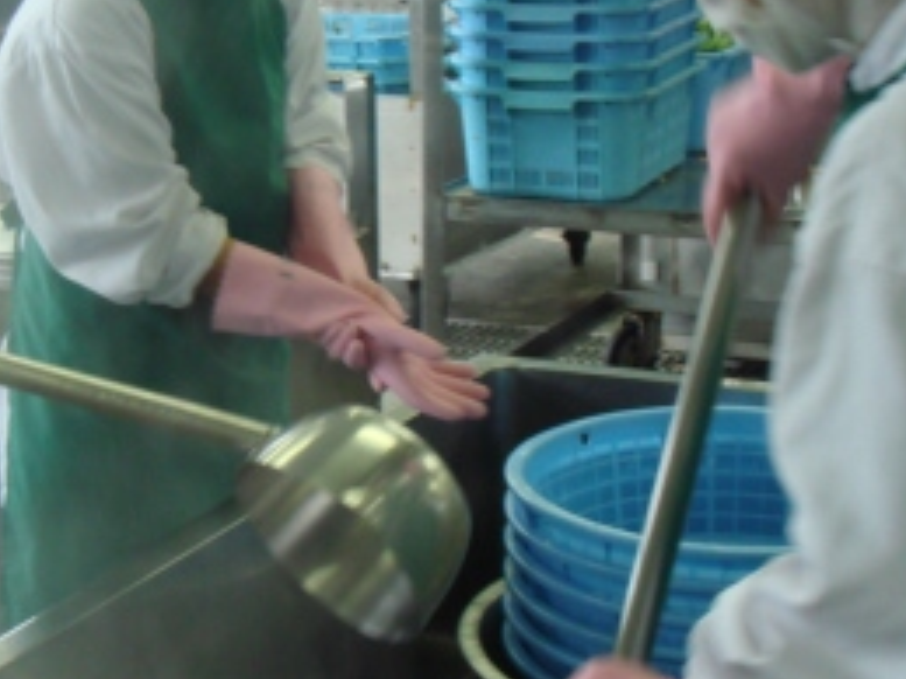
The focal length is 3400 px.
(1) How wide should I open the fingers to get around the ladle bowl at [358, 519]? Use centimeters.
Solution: About 18.8 cm, judging by the image.
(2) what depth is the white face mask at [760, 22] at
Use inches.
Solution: Looks like 107.4 in.
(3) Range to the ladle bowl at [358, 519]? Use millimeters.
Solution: Its depth is about 2762 mm.
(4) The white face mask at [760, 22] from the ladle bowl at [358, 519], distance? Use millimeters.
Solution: Just about 514 mm.
